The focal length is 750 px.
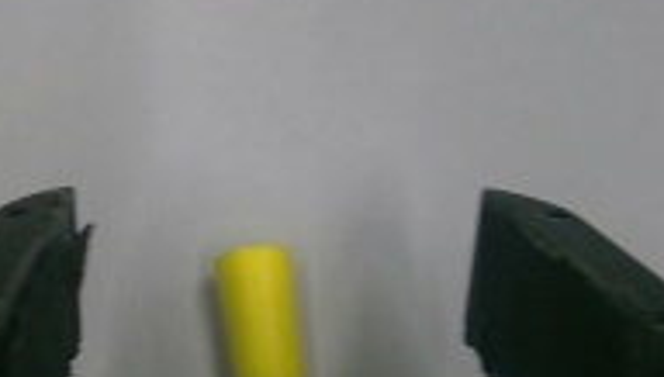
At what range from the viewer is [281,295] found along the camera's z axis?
111 millimetres

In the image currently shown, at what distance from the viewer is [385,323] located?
12.3cm

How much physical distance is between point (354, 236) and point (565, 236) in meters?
0.05

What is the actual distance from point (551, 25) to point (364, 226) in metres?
0.06

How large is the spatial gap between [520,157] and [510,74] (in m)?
0.02

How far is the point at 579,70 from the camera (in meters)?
0.15

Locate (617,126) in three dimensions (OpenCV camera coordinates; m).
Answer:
(0.050, -0.011, 0.145)

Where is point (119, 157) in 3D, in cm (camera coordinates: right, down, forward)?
(-3.7, -0.5, 12.7)

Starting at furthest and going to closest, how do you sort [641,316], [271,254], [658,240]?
[658,240] → [271,254] → [641,316]

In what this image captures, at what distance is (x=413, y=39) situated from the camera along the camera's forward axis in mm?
146

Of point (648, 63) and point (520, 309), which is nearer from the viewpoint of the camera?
point (520, 309)

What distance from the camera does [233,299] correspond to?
0.365 ft

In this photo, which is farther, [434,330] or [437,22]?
[437,22]

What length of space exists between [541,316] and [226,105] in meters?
0.07

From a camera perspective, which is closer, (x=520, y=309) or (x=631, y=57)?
(x=520, y=309)

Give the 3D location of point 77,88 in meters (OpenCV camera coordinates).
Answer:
(-0.046, -0.018, 0.131)

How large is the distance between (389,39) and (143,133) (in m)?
0.05

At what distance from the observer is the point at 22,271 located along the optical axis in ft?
0.23

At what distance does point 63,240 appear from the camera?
3.27 inches

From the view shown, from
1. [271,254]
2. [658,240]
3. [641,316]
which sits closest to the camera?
[641,316]

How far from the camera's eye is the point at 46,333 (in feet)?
0.25

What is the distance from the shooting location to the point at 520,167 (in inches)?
5.46

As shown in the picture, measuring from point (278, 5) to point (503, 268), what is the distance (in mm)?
74
